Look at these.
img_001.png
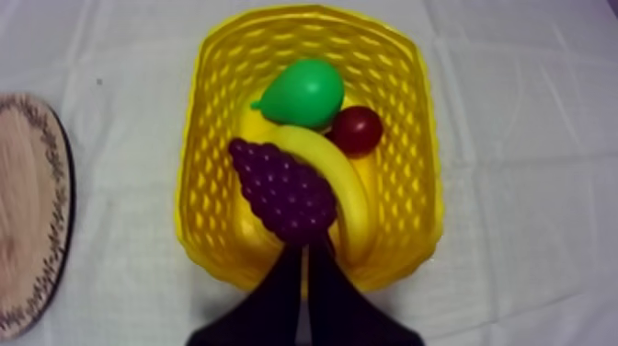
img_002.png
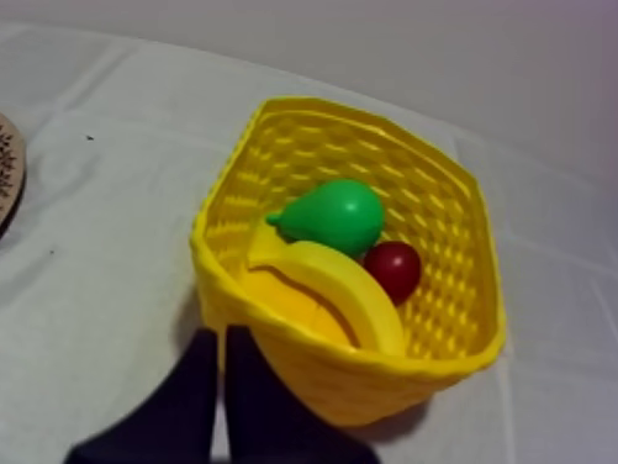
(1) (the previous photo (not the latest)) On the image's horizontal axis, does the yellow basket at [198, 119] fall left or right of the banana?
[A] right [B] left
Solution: [B] left
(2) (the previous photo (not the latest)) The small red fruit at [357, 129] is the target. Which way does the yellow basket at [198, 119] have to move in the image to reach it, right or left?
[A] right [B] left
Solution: [A] right
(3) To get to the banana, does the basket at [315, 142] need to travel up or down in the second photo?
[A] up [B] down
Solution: [B] down
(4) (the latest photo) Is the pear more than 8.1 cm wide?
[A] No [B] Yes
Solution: [A] No
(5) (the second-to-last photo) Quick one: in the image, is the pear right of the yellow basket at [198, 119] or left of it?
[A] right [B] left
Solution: [A] right
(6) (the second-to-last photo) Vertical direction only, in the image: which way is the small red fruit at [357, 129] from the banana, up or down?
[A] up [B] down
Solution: [A] up
